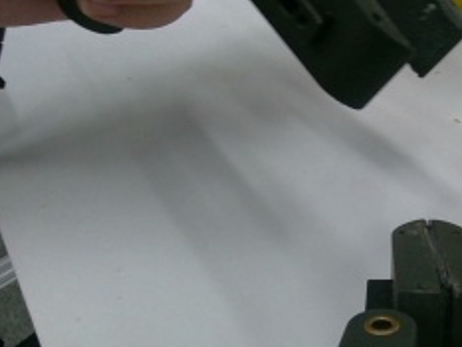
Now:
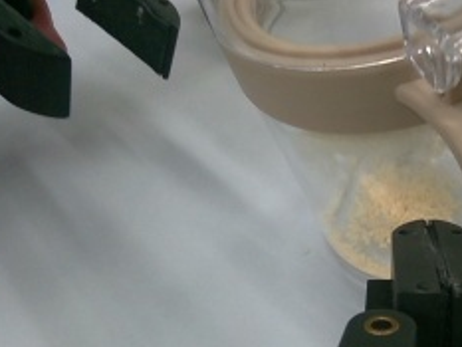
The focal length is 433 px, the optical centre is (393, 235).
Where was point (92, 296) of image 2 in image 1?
[270, 293]
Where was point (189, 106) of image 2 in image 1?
hidden
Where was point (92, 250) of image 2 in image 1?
[265, 240]
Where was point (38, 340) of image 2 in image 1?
[213, 333]
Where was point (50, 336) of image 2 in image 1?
[226, 331]
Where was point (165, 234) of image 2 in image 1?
[350, 235]
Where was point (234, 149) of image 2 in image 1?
[421, 150]
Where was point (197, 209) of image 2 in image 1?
[384, 211]
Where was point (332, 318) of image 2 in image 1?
out of view
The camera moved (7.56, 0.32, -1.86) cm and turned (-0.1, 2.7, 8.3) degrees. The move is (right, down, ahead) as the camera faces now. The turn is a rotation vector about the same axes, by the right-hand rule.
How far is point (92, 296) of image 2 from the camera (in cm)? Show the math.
In image 1: (270, 293)
Lens distortion: small
With the camera's turn undone = (270, 293) rotated by (0.1, -2.7, -8.3) degrees = (258, 312)
Shift in x = 258 - 92 = 166 px
Pixels from centre = 258 - 393 = -135 px
Depth = (focal length * move right - pixels from centre * move ahead) / shift = (433 * 7.56 - (-135) * (-1.86)) / 166 = (3273.48 - 251.1) / 166 = 3022.38 / 166 = 18.2 cm
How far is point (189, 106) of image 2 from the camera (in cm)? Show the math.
In image 1: hidden, so can't triangulate
Depth by eye ~ 23.9 cm
